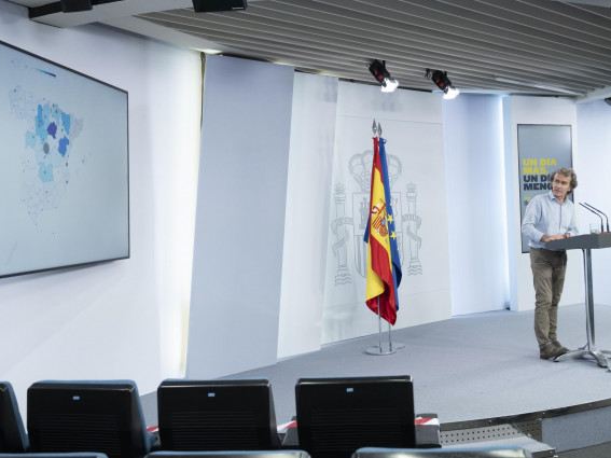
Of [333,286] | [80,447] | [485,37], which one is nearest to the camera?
[80,447]

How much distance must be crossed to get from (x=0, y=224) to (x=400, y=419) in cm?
229

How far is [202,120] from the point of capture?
5.32 metres

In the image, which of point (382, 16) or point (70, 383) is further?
point (382, 16)

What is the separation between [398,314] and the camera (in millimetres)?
7267

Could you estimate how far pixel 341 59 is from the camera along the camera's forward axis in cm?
590

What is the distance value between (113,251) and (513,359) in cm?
350

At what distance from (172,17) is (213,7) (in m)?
1.05

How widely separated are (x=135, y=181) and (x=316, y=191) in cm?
211

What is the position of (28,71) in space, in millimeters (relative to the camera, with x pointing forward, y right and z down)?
(3480, -1524, -866)

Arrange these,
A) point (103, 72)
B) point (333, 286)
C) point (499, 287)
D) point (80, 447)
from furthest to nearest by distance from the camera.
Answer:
point (499, 287)
point (333, 286)
point (103, 72)
point (80, 447)

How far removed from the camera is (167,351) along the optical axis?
5.30 metres

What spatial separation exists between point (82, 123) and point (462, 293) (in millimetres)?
5584

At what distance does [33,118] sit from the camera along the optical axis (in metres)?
3.53

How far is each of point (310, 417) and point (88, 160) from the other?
2.59 m

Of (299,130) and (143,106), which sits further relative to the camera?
(299,130)

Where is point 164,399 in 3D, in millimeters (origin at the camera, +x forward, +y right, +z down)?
(2206, -493, 595)

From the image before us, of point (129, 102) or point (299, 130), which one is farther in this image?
point (299, 130)

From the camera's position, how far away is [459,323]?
292 inches

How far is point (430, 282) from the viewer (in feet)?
25.0

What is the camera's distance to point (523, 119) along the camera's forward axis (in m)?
8.29

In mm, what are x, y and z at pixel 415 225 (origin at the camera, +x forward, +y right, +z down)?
(7469, 1303, -38)

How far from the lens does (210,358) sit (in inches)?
211
